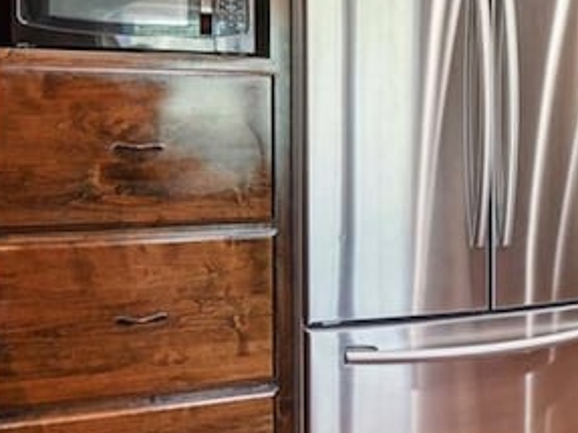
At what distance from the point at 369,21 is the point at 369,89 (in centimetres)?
16

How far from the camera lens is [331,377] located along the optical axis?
4.93ft

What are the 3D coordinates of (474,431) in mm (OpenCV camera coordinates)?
(458, 523, 1536)

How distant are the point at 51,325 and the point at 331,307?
64 cm

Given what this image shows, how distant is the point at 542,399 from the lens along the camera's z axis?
5.10 ft

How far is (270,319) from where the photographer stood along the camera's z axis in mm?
1643

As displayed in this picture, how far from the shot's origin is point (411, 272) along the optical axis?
1471mm

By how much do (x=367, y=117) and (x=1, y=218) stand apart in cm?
85

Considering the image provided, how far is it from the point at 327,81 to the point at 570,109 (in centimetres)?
63

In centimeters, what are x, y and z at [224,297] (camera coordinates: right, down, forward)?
(-15, 19, 162)

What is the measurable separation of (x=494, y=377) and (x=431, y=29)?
862 mm

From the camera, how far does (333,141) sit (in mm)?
1425

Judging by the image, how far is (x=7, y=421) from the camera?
62.8 inches

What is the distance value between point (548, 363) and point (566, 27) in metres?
0.86

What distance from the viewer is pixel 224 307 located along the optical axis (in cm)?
162

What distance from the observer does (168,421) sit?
5.36 ft

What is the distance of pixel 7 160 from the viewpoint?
1.52 metres

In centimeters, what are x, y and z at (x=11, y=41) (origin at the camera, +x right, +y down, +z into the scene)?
(-63, -41, 154)
